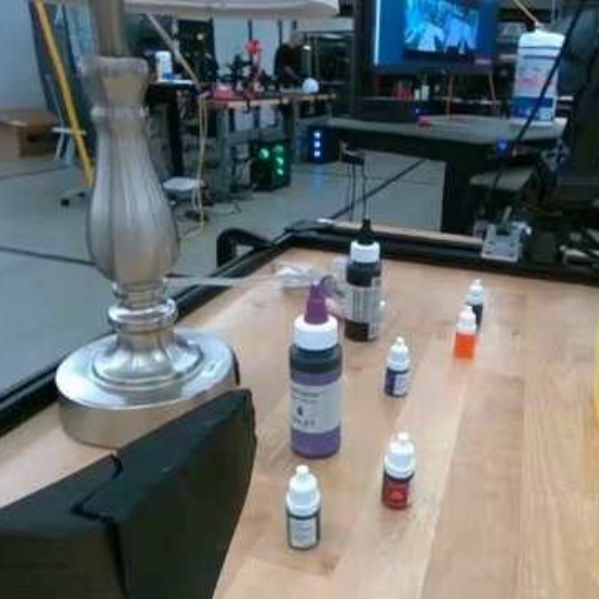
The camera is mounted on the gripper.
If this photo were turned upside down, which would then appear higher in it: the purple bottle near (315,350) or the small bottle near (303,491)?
the small bottle
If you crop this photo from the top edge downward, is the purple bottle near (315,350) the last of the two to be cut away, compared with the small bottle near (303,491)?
no
